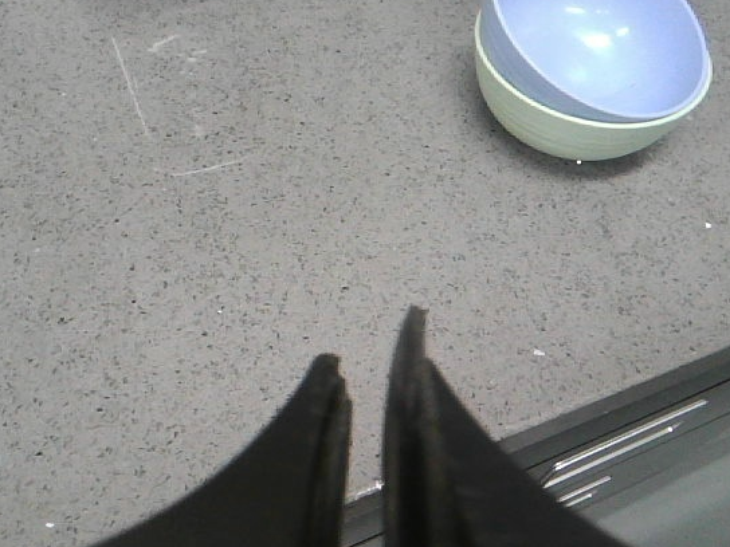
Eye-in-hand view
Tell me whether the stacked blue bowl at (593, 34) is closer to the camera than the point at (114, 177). no
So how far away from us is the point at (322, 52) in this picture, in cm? About 42.8 centimetres from the camera.
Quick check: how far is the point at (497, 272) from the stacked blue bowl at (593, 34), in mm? Around 189 millimetres, point to point.
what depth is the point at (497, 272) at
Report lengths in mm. I'd estimate 344 millimetres.
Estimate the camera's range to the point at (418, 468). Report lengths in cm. 8.8 centimetres.
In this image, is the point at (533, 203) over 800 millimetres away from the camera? no
